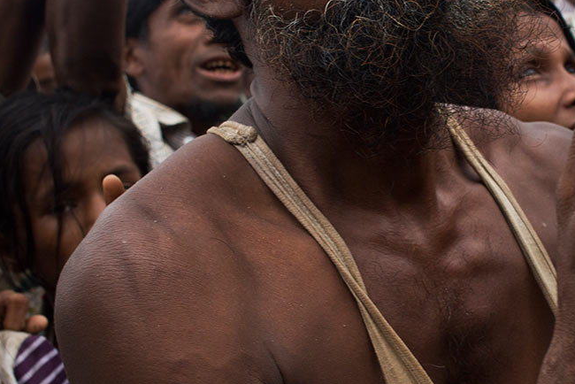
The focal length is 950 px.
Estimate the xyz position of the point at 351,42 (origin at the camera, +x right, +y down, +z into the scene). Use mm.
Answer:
(139, -321, 2060)

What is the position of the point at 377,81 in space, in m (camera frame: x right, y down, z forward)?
(0.20, -0.24, 2.10)

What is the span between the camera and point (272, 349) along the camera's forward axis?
5.80ft

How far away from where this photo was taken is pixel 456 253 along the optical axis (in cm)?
206

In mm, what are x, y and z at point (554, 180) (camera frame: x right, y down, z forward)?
(652, -28, 2285)

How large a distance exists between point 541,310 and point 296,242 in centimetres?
57

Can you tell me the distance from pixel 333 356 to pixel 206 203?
394 millimetres

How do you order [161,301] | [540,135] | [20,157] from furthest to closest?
1. [20,157]
2. [540,135]
3. [161,301]

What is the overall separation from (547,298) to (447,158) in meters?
0.45

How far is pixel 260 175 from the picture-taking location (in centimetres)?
202

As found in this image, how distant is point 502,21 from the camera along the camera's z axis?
7.48 ft

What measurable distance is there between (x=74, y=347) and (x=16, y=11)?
1.84m

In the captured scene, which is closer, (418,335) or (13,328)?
(418,335)

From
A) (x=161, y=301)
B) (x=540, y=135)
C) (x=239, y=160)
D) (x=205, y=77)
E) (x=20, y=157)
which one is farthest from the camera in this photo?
(x=205, y=77)

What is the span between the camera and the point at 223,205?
193cm

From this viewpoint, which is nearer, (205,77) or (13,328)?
(13,328)

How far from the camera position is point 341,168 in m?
2.13

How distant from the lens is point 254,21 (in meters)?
2.27

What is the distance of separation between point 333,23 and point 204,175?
1.45 ft

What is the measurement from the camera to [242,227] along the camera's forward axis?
75.3 inches

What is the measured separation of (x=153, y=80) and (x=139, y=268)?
3.14 m

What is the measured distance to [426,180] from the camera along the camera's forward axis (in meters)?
2.16

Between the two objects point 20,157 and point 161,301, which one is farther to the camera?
point 20,157
